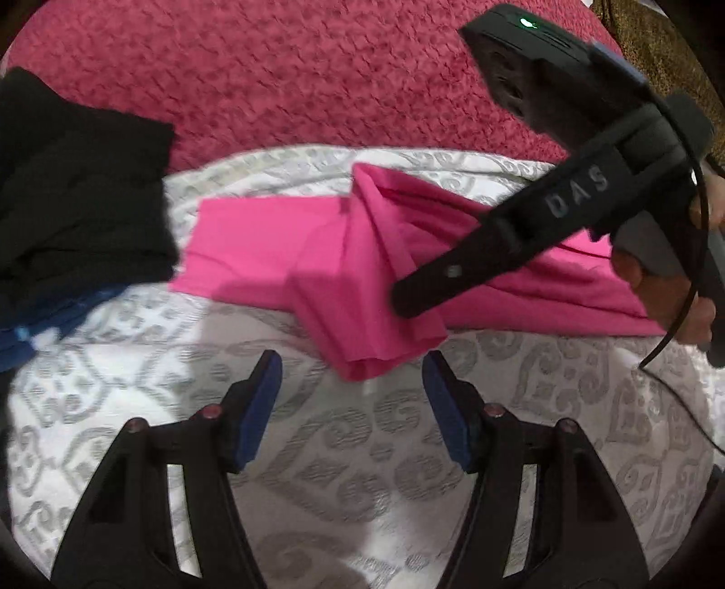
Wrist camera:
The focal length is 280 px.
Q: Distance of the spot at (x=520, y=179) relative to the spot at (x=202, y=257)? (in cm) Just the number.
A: 38.9
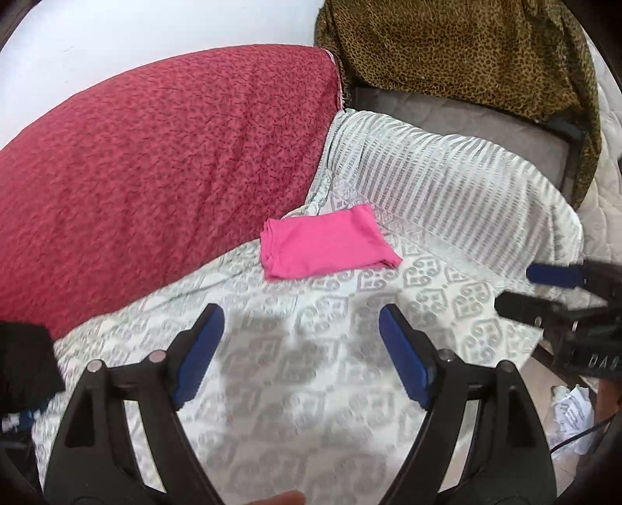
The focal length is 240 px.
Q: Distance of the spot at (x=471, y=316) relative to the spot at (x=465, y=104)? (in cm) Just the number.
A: 61.7
